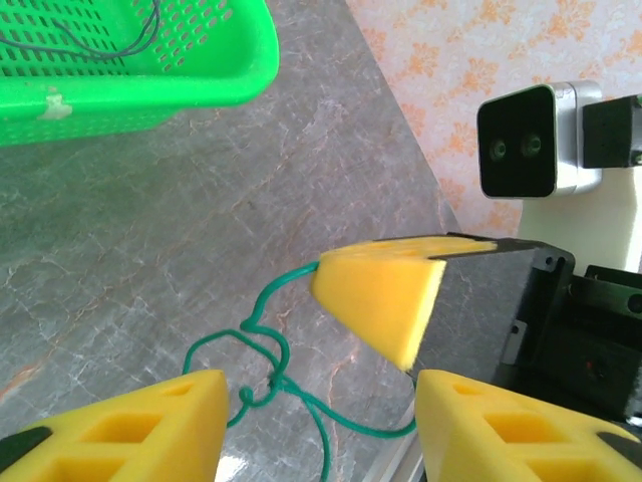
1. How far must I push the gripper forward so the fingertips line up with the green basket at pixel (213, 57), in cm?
Approximately 20.8 cm
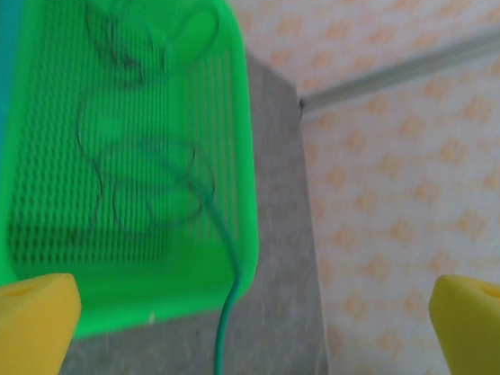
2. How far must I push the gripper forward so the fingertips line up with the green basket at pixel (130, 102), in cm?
Approximately 32.3 cm
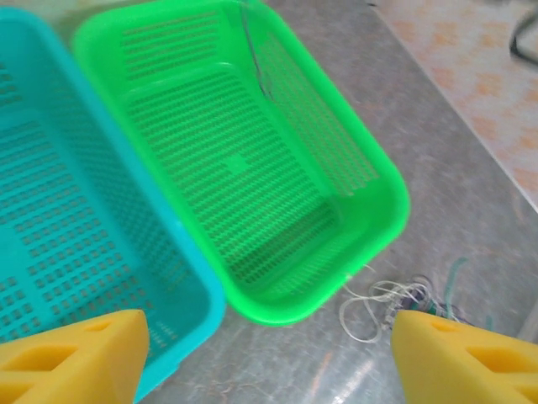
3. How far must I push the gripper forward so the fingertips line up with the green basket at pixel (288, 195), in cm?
Approximately 33.9 cm
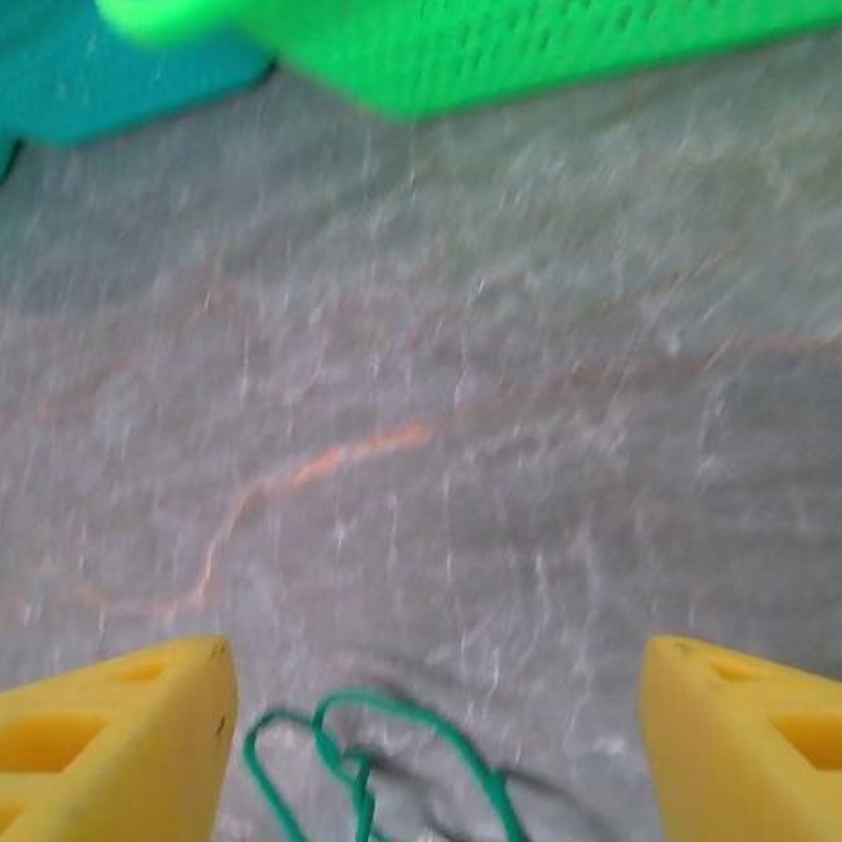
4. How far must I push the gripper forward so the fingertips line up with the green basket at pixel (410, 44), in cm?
Approximately 14.9 cm
